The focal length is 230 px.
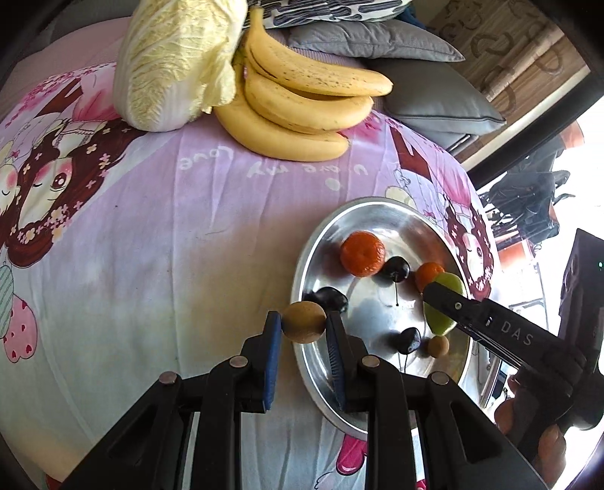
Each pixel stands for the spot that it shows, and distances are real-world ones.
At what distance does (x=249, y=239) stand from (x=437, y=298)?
15.7 cm

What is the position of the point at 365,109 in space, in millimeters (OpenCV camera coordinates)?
(78, -180, 227)

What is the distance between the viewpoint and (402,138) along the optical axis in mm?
354

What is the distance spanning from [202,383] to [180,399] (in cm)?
1.2

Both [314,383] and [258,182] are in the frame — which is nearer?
[314,383]

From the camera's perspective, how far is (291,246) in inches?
7.83

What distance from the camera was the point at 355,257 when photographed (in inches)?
7.48

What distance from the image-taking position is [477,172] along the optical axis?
0.704 metres

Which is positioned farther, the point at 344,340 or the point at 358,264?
the point at 358,264

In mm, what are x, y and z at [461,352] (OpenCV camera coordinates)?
(191, 111, 209)

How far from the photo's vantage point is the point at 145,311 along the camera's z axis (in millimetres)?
138

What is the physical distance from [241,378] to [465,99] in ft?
1.970

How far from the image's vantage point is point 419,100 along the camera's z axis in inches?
14.06

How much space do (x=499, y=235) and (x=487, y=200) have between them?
9.56 inches

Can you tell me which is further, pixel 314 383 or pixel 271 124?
pixel 271 124

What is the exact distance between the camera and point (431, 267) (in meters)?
0.224

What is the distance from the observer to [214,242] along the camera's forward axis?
17.5cm

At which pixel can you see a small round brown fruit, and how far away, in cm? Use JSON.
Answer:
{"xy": [304, 321], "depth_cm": 12.1}

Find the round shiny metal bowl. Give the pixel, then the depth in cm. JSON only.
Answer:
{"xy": [302, 264], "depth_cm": 16.3}
